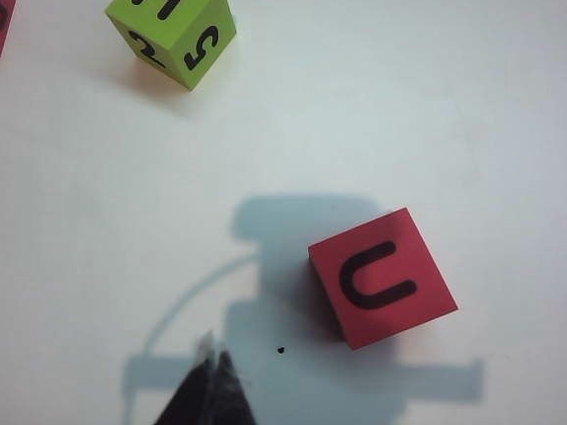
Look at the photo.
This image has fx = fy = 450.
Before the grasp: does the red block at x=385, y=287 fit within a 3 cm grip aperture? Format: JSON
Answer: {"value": false}
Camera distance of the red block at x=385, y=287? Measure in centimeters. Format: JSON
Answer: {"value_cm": 20.3}
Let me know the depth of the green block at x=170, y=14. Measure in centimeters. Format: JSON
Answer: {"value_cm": 25.6}
